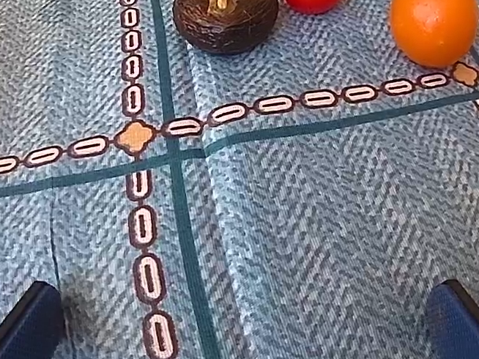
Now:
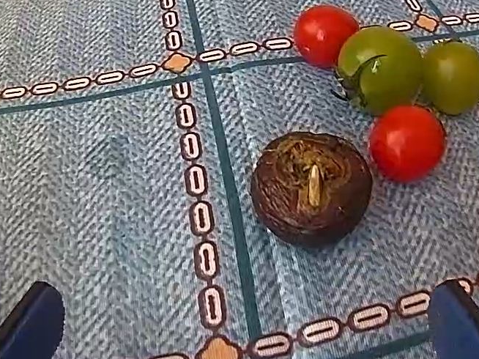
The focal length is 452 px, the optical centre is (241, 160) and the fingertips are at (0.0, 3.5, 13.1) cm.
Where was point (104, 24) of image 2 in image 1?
out of view
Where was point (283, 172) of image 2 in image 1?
out of view
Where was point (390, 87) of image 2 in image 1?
out of view
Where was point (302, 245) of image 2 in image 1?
[216, 54]
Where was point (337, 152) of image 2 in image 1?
out of view
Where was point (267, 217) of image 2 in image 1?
[183, 24]
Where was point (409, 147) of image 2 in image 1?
out of view
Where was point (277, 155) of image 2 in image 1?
out of view
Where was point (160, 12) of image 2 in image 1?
out of view
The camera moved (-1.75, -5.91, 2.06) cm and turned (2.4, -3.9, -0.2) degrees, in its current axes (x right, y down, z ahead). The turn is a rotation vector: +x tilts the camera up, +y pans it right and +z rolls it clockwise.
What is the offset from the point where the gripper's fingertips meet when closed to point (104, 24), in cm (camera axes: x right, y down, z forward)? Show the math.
In image 1: out of view, so can't triangulate
Depth: about 21.9 cm
Right of the camera: about -7.1 cm
Down from the camera: about -7.1 cm
Offset = (right, down, depth) - fingertips = (-7.1, -7.1, 21.9) - (0.0, 3.5, 13.1) = (-7.1, -10.6, 8.8) cm
If I closed now, would that point be between the fingertips? no
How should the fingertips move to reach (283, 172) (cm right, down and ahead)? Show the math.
In image 1: out of view, so can't triangulate
Depth: about 13.8 cm
Right of the camera = (x - centre x) * depth / focal length = (283 - 241) * 13.8 / 452 = 1.3 cm
Down from the camera = (y - centre y) * depth / focal length = (172 - 160) * 13.8 / 452 = 0.4 cm
Offset = (right, down, depth) - fingertips = (1.3, 0.4, 13.8) - (0.0, 3.5, 13.1) = (1.3, -3.1, 0.7) cm
If I closed now, would that point be between the fingertips? no
